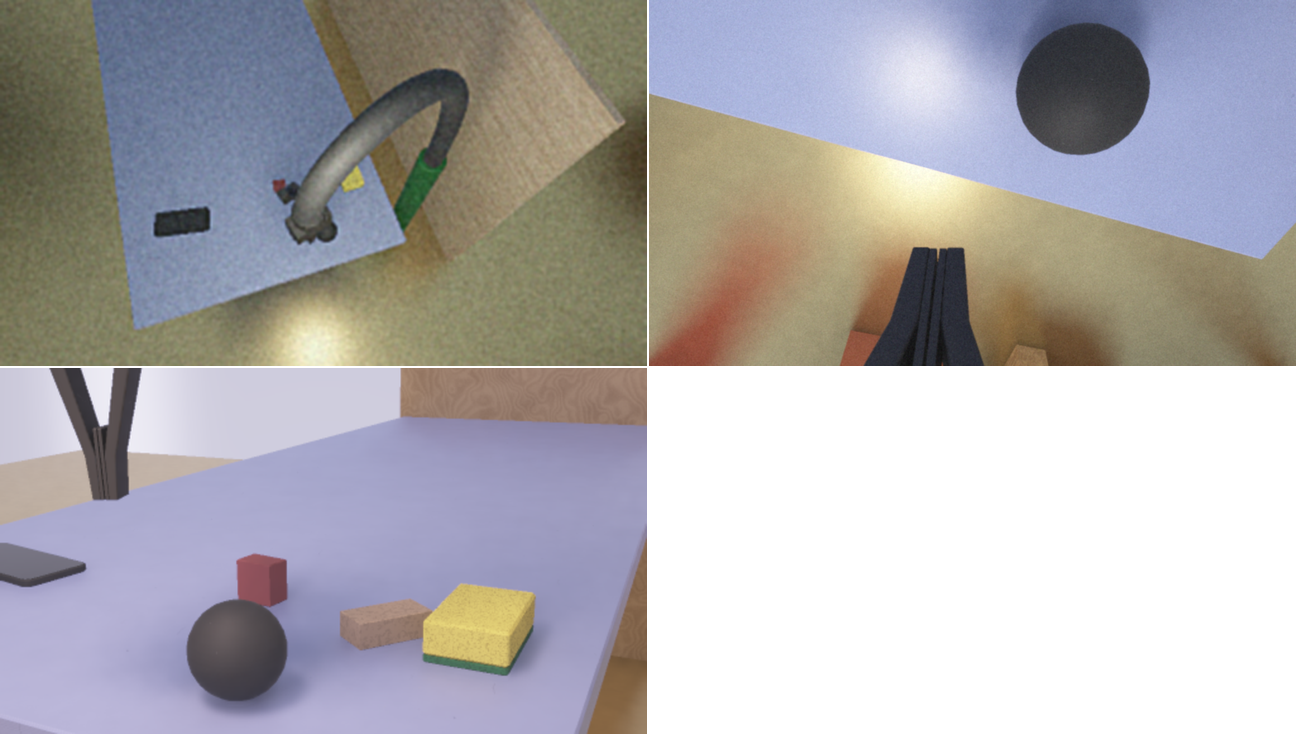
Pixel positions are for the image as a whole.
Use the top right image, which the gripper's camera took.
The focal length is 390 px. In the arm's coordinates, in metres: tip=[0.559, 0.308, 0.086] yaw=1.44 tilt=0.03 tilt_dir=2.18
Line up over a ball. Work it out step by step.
Ball: at (1082, 89)
Going straight down, the gripper lands at: (952, 112)
Gap right in the picture ≈ 0.059 m
Gap up in the picture ≈ 0.036 m
Picture right, in the arm's axes = (cos(yaw), sin(yaw)) = (cos(1.44), sin(1.44)) = (0.130, 0.991)
Picture up, in the arm's axes = (-sin(yaw), cos(yaw)) = (-0.991, 0.130)
Move = gap right · picture right + gap up · picture up = 0.059 · (0.130, 0.991) + 0.036 · (-0.991, 0.130) = (-0.028, 0.063) m
Goal = tip + move = (0.559, 0.308) + (-0.028, 0.063) = (0.531, 0.371) m
Distance to move = √((-0.028)² + 0.063²) = 0.069 m
Lined up already (within 0.02 m)? 0.069 ≥ 0.02, so no
